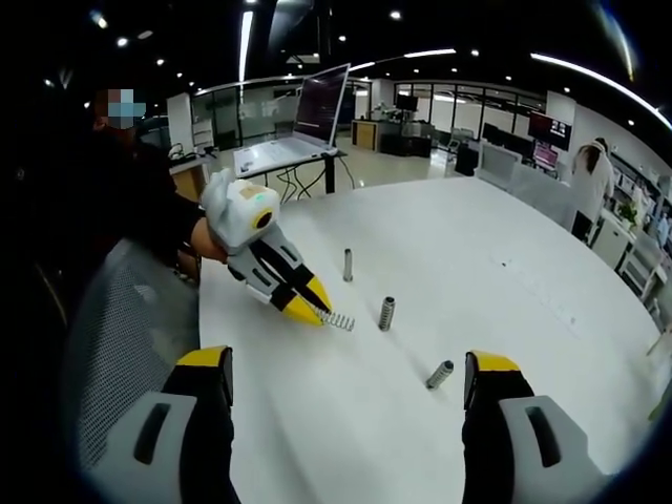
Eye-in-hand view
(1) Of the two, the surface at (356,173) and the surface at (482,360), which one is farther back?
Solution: the surface at (356,173)
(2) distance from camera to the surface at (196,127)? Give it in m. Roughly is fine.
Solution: 4.38 m
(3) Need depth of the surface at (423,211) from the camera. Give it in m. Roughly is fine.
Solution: 0.59 m
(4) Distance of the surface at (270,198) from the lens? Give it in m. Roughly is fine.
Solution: 0.21 m
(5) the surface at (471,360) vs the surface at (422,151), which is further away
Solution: the surface at (422,151)
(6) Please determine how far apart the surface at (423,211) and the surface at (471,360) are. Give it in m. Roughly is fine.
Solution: 0.55 m
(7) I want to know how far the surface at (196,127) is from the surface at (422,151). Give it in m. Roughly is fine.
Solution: 6.09 m
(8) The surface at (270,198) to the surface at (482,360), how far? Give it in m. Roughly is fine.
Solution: 0.22 m
